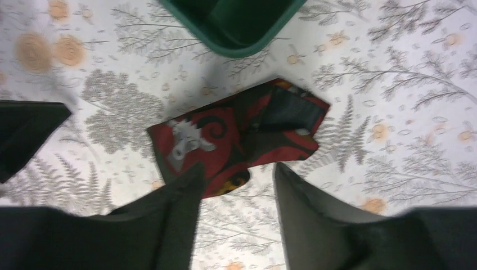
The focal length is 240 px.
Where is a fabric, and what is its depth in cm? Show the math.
Position in the image: (249, 130)
Edge pixels: (161, 170), (329, 106)
Size in the image = √((329 - 161)² + (170 - 106)²) = 180 px
Real size ≈ 16.5 cm
Depth = focal length · real size / size in the image = 240 · 16.5 / 180 = 22.0 cm
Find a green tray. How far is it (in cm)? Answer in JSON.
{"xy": [235, 25], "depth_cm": 22.3}
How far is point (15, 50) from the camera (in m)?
0.251
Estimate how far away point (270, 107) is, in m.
0.232
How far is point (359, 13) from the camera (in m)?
0.210
